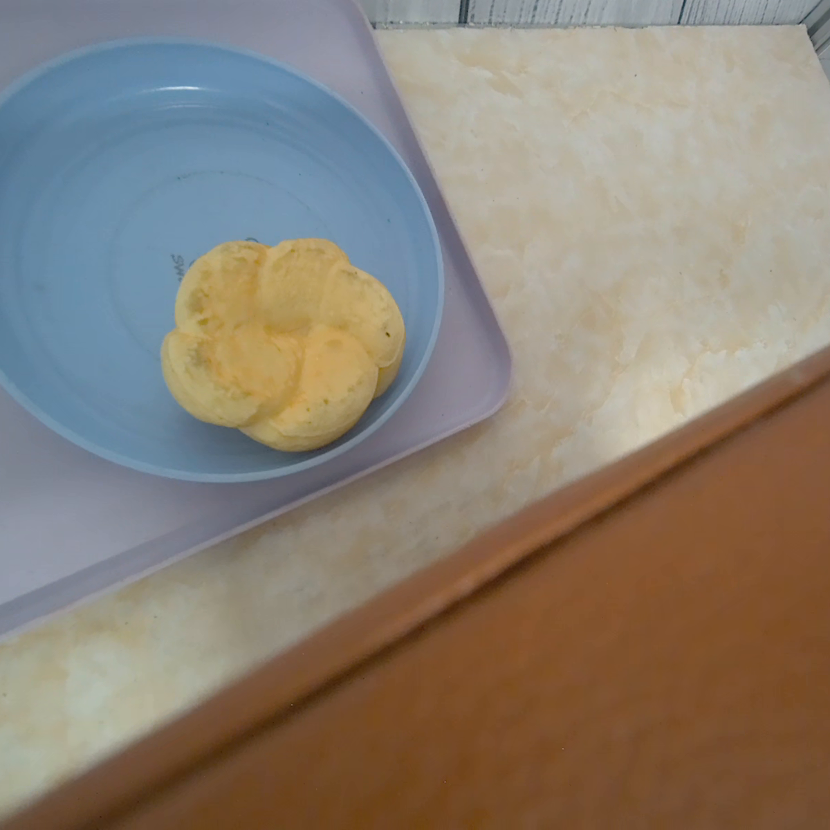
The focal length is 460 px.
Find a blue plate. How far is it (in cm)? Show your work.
Location: (150, 151)
Endpoints: (150, 472), (235, 49)
Span in the image = √((235 - 150)² + (472 - 49)²) = 431 px
Actual span ≈ 19.0 cm
Depth = focal length × actual span / span in the image = 460 × 19.0 / 431 = 20.3 cm
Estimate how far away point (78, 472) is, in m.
0.191
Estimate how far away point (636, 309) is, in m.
0.319
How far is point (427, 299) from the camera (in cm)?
23.6
